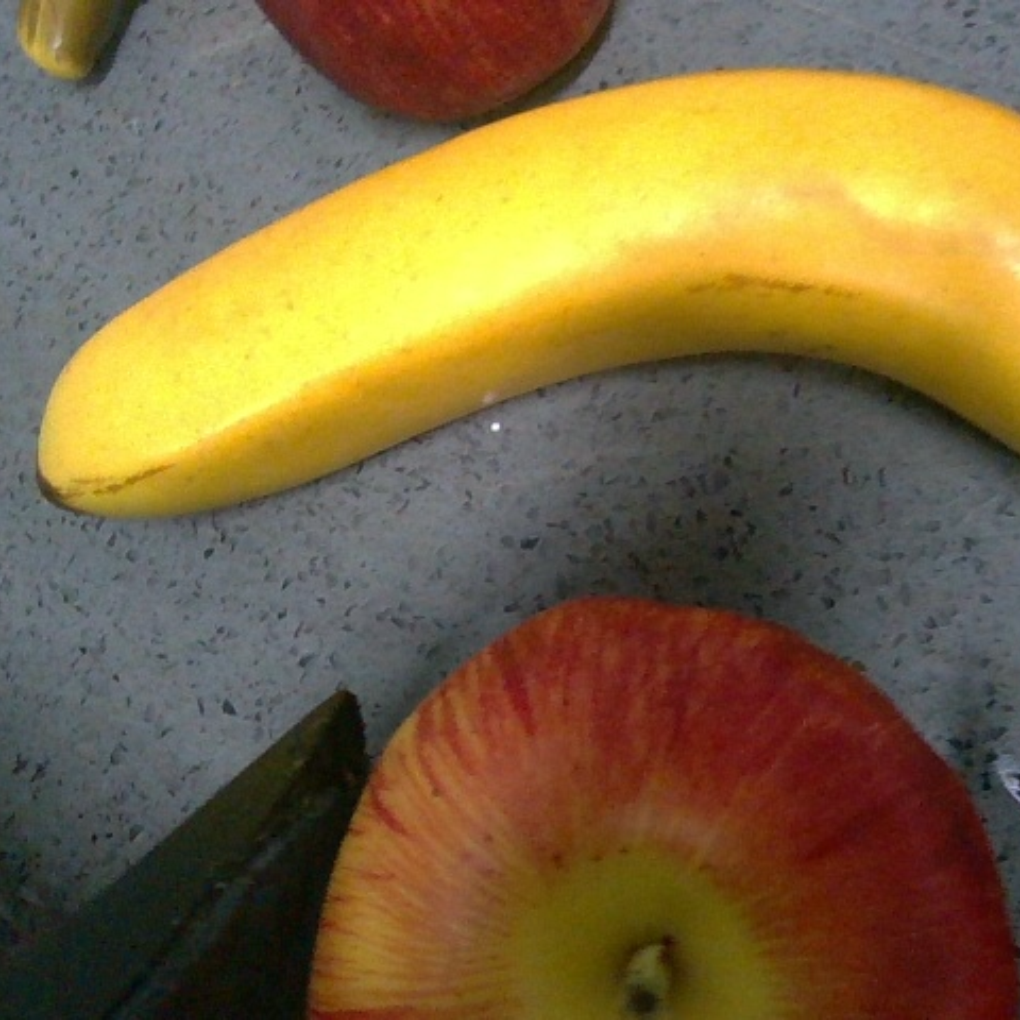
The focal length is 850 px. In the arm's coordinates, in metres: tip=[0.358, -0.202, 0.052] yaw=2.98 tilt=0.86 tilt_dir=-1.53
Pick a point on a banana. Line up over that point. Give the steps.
Banana: pixel (672, 256)
Spot straight below the gripper: (678, 700)
Error right in the picture ~ 0.001 m
Error up in the picture ~ 0.059 m
Picture right, in the arm's axes = (cos(yaw), sin(yaw)) = (cos(2.98), sin(2.98)) = (-0.987, 0.161)
Picture up, in the arm's axes = (-sin(yaw), cos(yaw)) = (-0.161, -0.987)
Move = error right * picture right + error up * picture up = 0.001 * (-0.987, 0.161) + 0.059 * (-0.161, -0.987) = (-0.010, -0.058) m
Target = tip + move = (0.358, -0.202) + (-0.010, -0.058) = (0.348, -0.260) m
Distance to move = sqrt((-0.010)**2 + (-0.058)**2) = 0.059 m
Lined up before moving (within 0.02 m)? 0.059 >= 0.02, so no
